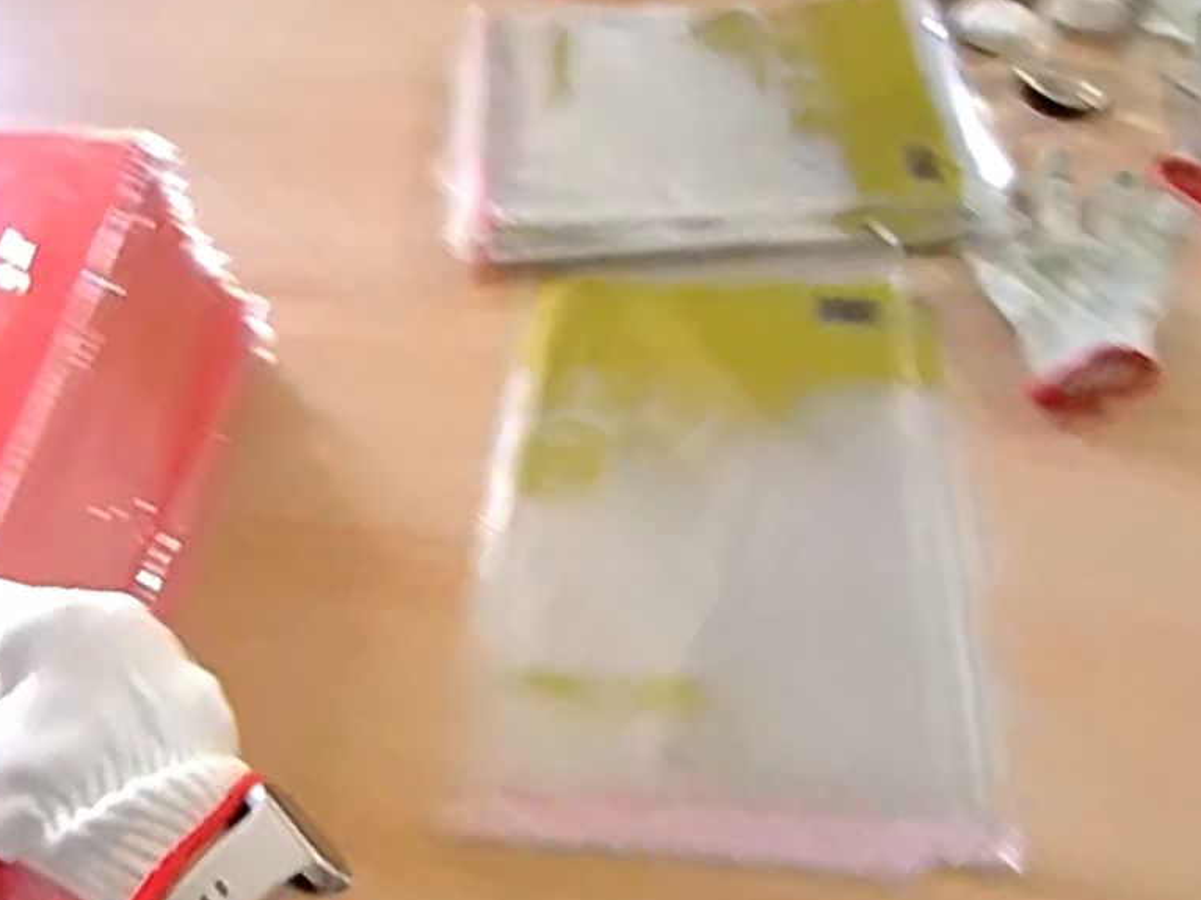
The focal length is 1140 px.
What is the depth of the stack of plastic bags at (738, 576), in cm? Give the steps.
Edge pixels: (738, 280), (738, 860)
True size: about 29.7 cm
Apparent size = 860 - 280 = 580 px
Distance = focal length * true size / apparent size = 1140 * 29.7 / 580 = 58.4 cm
